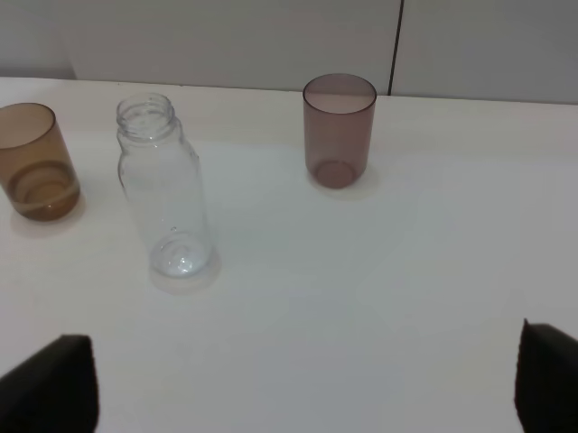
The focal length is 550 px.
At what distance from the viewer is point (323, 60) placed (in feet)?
2.170

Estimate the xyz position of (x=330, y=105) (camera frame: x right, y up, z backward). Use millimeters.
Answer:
(39, 113, -552)

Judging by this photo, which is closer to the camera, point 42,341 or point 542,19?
point 42,341

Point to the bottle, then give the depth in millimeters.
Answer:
(167, 189), 407 millimeters

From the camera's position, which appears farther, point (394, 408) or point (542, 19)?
point (542, 19)

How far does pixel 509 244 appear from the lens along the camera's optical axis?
50.3 cm

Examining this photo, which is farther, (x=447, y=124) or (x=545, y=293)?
(x=447, y=124)

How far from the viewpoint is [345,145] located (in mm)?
513

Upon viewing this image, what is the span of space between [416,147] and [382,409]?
1.013 ft

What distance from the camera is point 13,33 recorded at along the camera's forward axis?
0.680 meters

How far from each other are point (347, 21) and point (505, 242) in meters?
0.300

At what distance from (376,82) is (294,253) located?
28.5 cm

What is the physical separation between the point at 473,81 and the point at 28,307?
20.94 inches

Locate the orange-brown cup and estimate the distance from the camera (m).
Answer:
(35,162), 0.478 m

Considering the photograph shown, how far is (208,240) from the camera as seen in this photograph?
486 mm

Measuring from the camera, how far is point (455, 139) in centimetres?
61.4

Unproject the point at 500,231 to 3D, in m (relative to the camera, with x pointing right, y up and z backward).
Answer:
(0.194, -0.013, -0.514)

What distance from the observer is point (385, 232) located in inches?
20.22

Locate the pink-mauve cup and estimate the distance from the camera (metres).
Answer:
[339,131], 0.500 metres

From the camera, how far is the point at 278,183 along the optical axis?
0.563 metres
